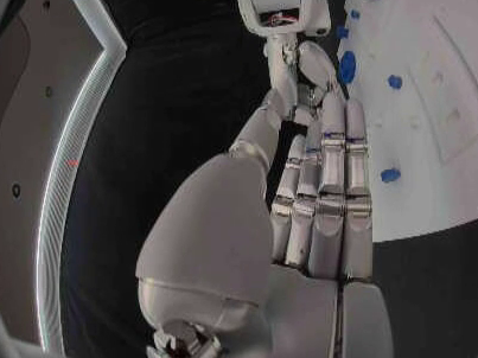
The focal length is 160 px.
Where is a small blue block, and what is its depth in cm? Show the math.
Position in the image: (346, 69)
Edges: (346, 51), (346, 83)
Size in pixels = 83 − 51 = 32 px
Actual size ≈ 5.7 cm
Depth = focal length × actual size ÷ size in pixels = 160 × 5.7 ÷ 32 = 28.5 cm
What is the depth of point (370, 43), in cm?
19.4
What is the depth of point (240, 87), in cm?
83.0
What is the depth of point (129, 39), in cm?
108.3
